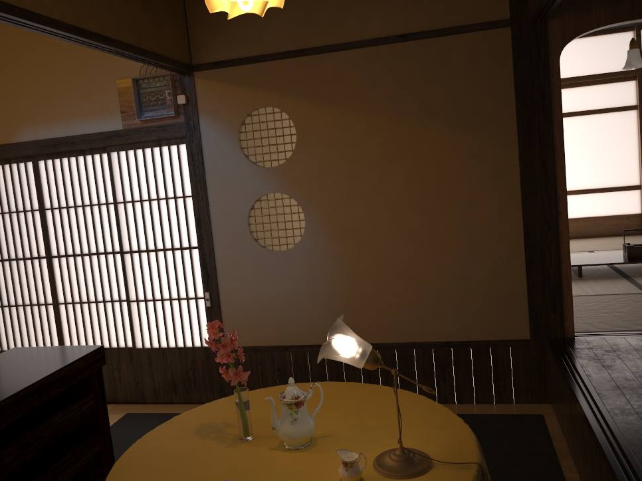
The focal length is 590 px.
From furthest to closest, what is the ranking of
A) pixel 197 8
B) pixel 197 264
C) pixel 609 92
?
1. pixel 609 92
2. pixel 197 264
3. pixel 197 8

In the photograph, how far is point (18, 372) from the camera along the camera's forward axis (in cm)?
245

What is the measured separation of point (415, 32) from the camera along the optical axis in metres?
3.77

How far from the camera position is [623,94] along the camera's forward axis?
1123 cm

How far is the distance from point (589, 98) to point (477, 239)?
354 inches

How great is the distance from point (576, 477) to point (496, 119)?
2.11 meters

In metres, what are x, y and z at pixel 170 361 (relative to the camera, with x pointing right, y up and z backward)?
(-1.15, -0.93, -4.51)

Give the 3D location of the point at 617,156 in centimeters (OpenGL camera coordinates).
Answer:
(570, 162, -1134)

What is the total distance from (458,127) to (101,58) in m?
2.61

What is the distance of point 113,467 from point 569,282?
2909 millimetres

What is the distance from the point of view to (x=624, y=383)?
10.0 feet

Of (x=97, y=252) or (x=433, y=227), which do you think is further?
(x=97, y=252)

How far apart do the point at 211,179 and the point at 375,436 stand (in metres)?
2.54

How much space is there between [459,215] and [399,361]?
3.57ft

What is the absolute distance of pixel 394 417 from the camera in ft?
7.62

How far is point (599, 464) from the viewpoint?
2527mm

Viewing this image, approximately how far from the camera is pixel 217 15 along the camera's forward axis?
159 inches

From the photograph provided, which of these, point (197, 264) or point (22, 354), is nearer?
point (22, 354)

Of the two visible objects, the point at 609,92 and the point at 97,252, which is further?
the point at 609,92

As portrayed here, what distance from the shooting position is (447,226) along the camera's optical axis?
3.90 meters

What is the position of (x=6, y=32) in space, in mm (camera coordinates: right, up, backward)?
(-2380, 1571, -4408)

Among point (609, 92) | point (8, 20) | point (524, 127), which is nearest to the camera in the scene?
point (8, 20)

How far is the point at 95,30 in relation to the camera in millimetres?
3014
